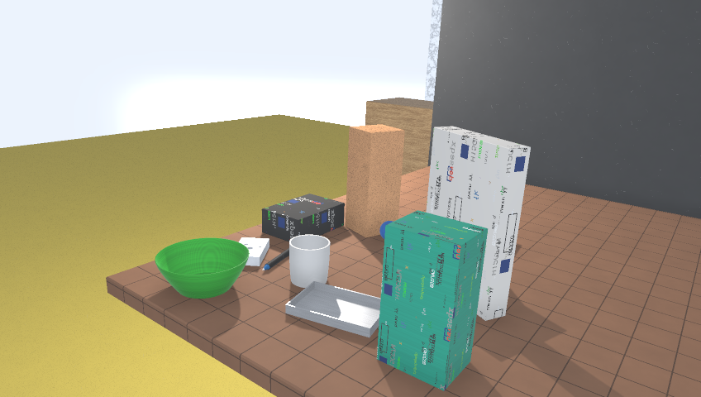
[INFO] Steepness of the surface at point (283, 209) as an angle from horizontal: 0 deg
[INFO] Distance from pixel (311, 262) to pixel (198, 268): 18.9 cm
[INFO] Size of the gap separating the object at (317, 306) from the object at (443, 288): 3.3 cm
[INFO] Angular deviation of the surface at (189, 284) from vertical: 28 deg
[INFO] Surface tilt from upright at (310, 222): 0 deg
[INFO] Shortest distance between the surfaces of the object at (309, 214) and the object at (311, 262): 10.9 cm
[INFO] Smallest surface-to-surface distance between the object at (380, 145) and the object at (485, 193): 17.1 cm
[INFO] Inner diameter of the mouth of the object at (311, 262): 5.9 cm
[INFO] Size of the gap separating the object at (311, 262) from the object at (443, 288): 17.2 cm
